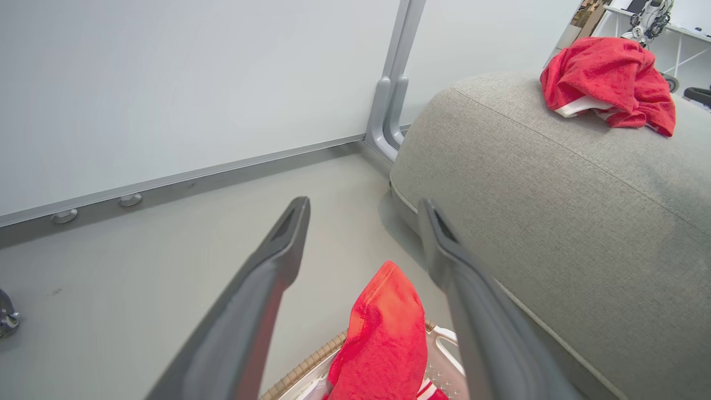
Operator: What is the distance between the camera and pixel x=54, y=276?
Robot: 0.318 meters.
Operator: Pixel x=602, y=223 vs pixel x=543, y=291, which is nearer the lens?
Robot: Pixel x=602, y=223.
Operator: How much farther away does pixel x=181, y=232 sit than pixel x=587, y=316?
Robot: 0.096 meters.
Operator: For the log: distance between pixel x=631, y=61 and pixel x=587, y=316?
Robot: 0.324 meters.
